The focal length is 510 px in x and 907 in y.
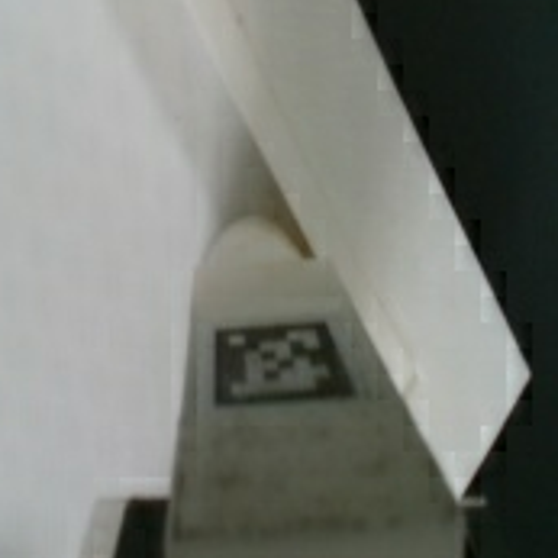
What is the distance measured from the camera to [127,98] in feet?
0.435

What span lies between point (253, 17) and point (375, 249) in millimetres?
40

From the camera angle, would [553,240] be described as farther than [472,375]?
Yes

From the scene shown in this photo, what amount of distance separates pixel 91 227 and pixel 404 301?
82 mm

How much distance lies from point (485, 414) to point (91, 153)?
106 millimetres

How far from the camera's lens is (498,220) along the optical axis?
0.496 feet

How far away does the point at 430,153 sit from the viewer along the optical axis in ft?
0.480

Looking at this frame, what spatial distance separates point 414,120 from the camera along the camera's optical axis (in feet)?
0.475

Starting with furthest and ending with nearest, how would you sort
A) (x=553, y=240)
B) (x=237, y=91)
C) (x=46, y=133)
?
(x=553, y=240), (x=46, y=133), (x=237, y=91)

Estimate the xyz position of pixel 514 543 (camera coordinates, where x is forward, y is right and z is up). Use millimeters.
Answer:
(163, 73, -46)

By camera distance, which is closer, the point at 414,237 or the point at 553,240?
the point at 414,237

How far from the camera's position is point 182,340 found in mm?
142

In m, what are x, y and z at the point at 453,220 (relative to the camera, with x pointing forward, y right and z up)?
(0.120, 0.040, 0.008)

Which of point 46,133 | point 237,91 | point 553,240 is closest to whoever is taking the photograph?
point 237,91

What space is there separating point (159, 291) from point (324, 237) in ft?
0.163

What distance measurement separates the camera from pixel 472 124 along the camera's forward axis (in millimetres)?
147

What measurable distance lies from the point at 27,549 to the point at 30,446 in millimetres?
18

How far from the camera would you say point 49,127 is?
0.429ft

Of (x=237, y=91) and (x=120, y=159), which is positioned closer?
(x=237, y=91)

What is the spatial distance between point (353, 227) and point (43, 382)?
3.45 inches

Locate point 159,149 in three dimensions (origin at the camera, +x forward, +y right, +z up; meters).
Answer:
(0.135, -0.032, 0.020)

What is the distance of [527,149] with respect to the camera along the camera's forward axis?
5.92 inches

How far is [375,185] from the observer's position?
11.6cm
